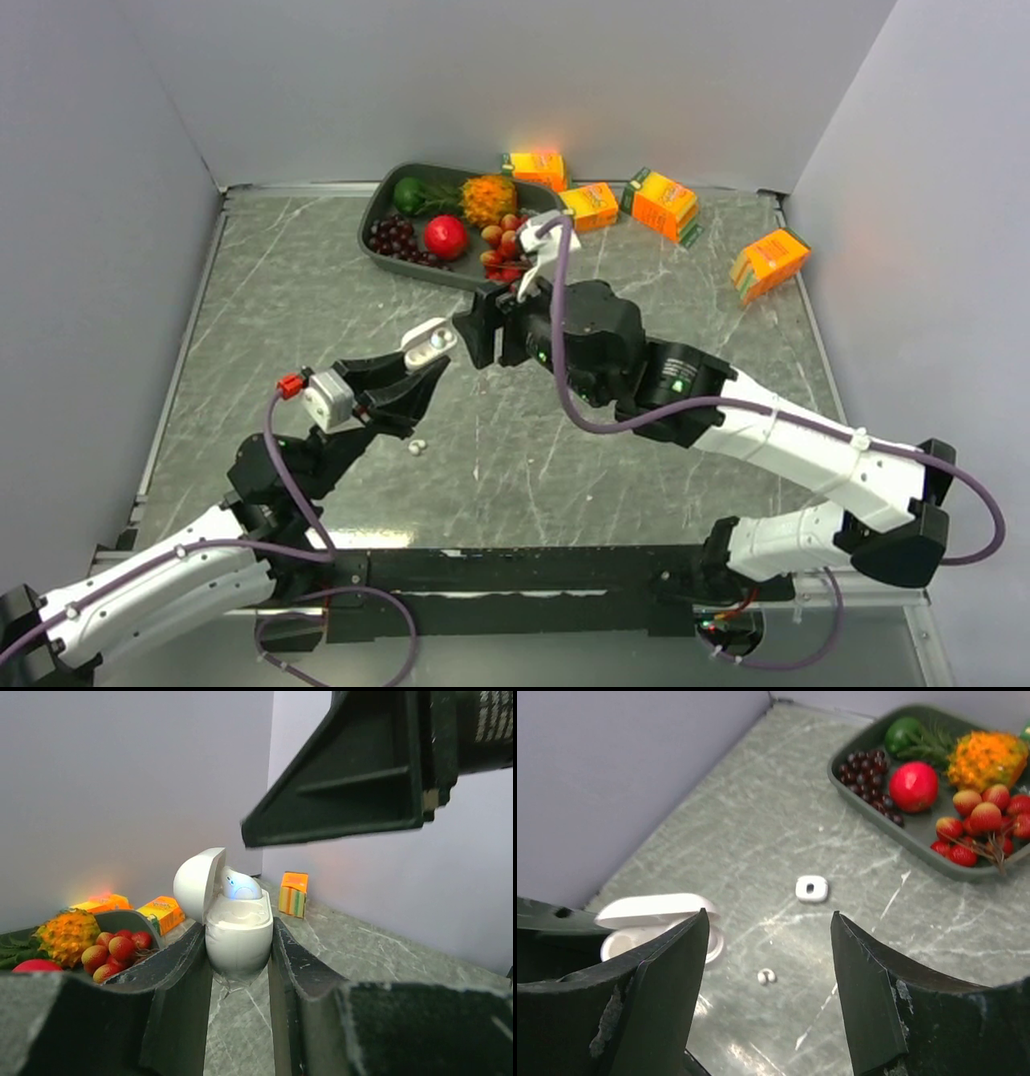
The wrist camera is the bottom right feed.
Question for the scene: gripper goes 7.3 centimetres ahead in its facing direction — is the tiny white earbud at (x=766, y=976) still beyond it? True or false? True.
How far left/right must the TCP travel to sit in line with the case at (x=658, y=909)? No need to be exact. 6 centimetres left.
